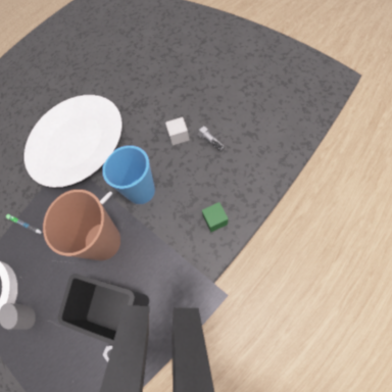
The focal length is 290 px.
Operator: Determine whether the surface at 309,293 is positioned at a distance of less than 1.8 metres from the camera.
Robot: yes
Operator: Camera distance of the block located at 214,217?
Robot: 0.414 metres
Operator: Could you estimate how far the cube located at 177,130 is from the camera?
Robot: 0.476 metres
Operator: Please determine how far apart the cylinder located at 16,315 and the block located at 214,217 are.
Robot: 0.342 metres
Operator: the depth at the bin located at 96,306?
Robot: 0.397 metres
